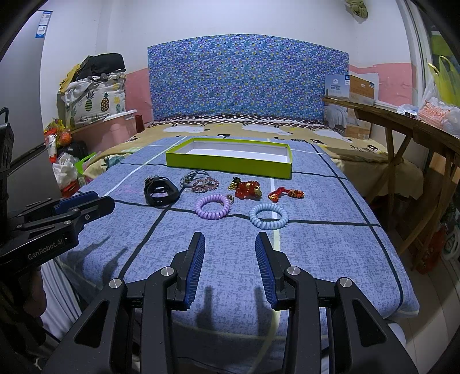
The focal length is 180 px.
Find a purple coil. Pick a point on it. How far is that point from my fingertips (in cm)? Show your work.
Where the fingertips would meet: at (230, 242), depth ≈ 12.9 cm
Purple coil: at (203, 215), depth ≈ 23.4 cm
Ahead = object depth - fingertip depth = 23.4 - 12.9 = 10.5 cm
Right of the fingertips ≈ -3.5 cm
Down from the fingertips ≈ -0.7 cm
Total distance = sqrt(ahead^2 + right^2 + down^2) = sqrt(10.5^2 + (-3.5)^2 + (-0.7)^2) = 11.1 cm
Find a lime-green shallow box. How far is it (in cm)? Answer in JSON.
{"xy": [226, 158], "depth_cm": 34.8}
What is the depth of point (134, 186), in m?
0.317
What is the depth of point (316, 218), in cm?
22.9
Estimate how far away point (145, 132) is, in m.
1.113
